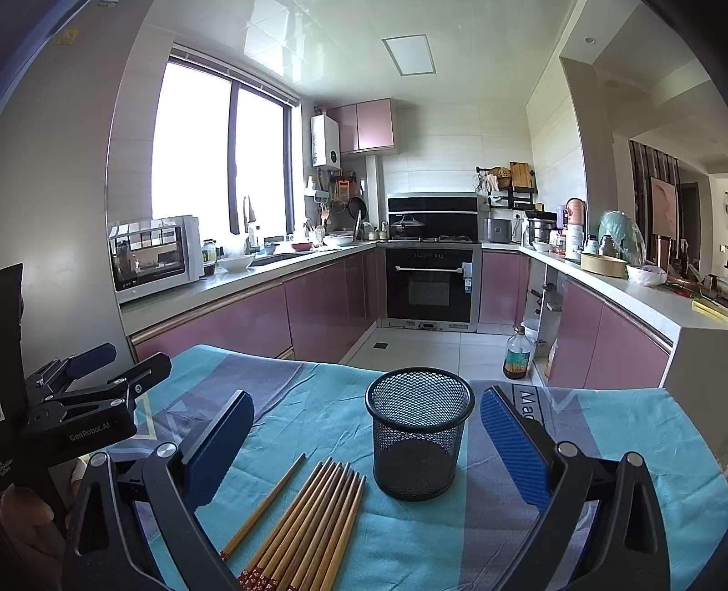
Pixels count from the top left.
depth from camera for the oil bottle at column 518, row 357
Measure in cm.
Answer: About 156.6 centimetres from the camera.
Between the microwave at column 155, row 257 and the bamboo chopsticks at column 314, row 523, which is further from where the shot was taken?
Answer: The more distant is the microwave.
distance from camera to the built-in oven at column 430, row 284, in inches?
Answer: The depth is 93.0 inches.
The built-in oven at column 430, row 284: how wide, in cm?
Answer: About 80.1 centimetres across.
